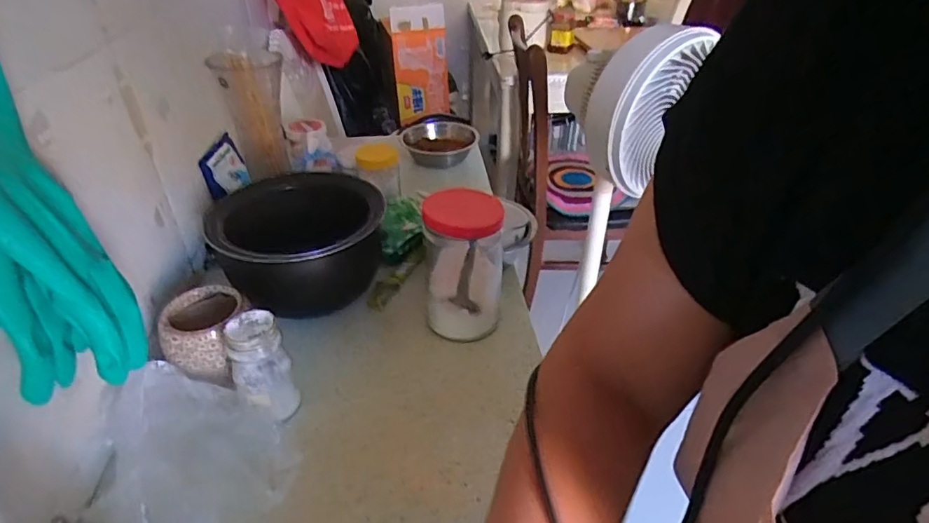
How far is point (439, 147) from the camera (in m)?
1.127
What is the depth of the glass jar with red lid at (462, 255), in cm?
67.7
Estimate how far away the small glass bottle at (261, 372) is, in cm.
56.4
